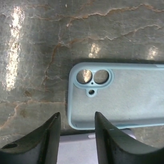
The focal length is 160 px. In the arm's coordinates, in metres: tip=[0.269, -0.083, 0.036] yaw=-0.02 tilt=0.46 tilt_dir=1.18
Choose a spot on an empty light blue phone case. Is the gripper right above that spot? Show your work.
Empty light blue phone case: at (133, 96)
Going straight down, the gripper lands at: (73, 103)
Gap right in the picture ≈ 0.070 m
Gap up in the picture ≈ 0.003 m
Picture right, in the arm's axes = (cos(yaw), sin(yaw)) = (cos(-0.02), sin(-0.02)) = (1.000, -0.020)
Picture up, in the arm's axes = (-sin(yaw), cos(yaw)) = (0.020, 1.000)
Move = gap right * picture right + gap up * picture up = 0.070 * (1.000, -0.020) + 0.003 * (0.020, 1.000) = (0.070, 0.002) m
New position = tip + move = (0.269, -0.083) + (0.070, 0.002) = (0.339, -0.081) m
Distance to move = sqrt(0.070^2 + 0.002^2) = 0.070 m
Lined up (within 0.02 m)? 0.070 >= 0.02, so no
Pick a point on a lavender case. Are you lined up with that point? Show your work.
Lavender case: at (77, 156)
Going straight down, the gripper lands at: (73, 103)
Gap right in the picture ≈ 0.003 m
Gap up in the picture ≈ -0.080 m
Picture right, in the arm's axes = (cos(yaw), sin(yaw)) = (cos(-0.02), sin(-0.02)) = (1.000, -0.020)
Picture up, in the arm's axes = (-sin(yaw), cos(yaw)) = (0.020, 1.000)
Move = gap right * picture right + gap up * picture up = 0.003 * (1.000, -0.020) + (-0.080) * (0.020, 1.000) = (0.001, -0.080) m
New position = tip + move = (0.269, -0.083) + (0.001, -0.080) = (0.270, -0.163) m
Distance to move = sqrt(0.001^2 + (-0.080)^2) = 0.080 m
Lined up (within 0.02 m)? 0.080 >= 0.02, so no
